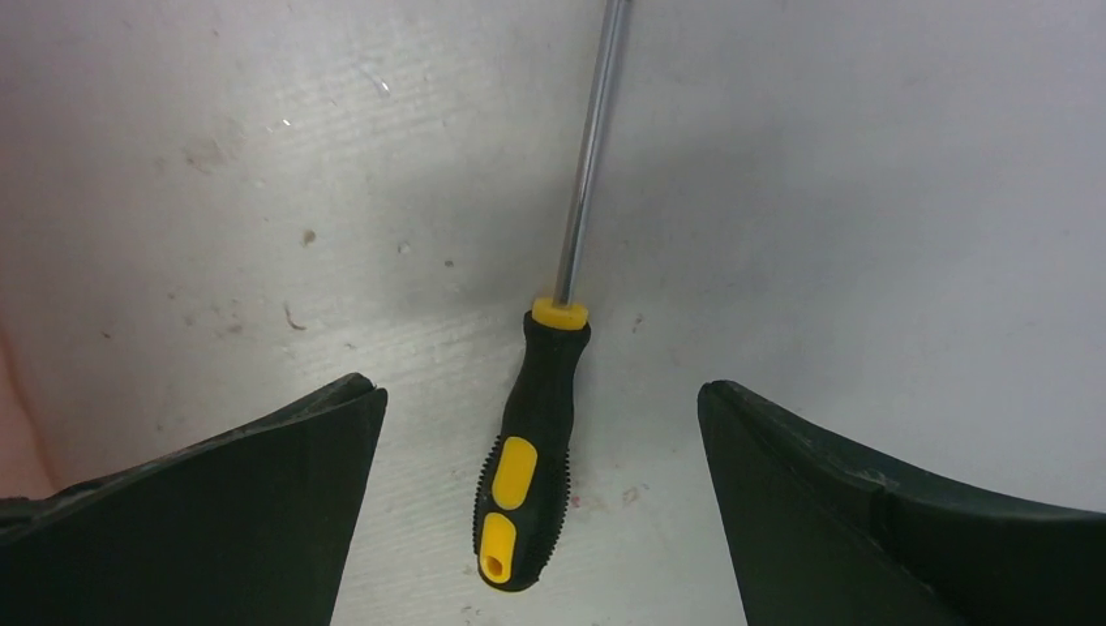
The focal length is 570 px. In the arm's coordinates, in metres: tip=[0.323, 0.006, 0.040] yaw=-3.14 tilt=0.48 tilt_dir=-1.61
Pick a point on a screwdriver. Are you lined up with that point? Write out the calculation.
Screwdriver: pixel (523, 476)
Going straight down, the gripper lands at: (536, 339)
Offset right in the image ~ -0.004 m
Offset up in the image ~ -0.042 m
Image right, in the arm's axes = (cos(yaw), sin(yaw)) = (cos(-3.14), sin(-3.14)) = (-1.000, -0.002)
Image up, in the arm's axes = (-sin(yaw), cos(yaw)) = (0.002, -1.000)
Move = offset right * image right + offset up * image up = -0.004 * (-1.000, -0.002) + (-0.042) * (0.002, -1.000) = (0.004, 0.042) m
New position = tip + move = (0.323, 0.006) + (0.004, 0.042) = (0.327, 0.048) m
Distance to move = sqrt(0.004**2 + 0.042**2) = 0.042 m
Lined up (within 0.02 m)? 0.042 >= 0.02, so no
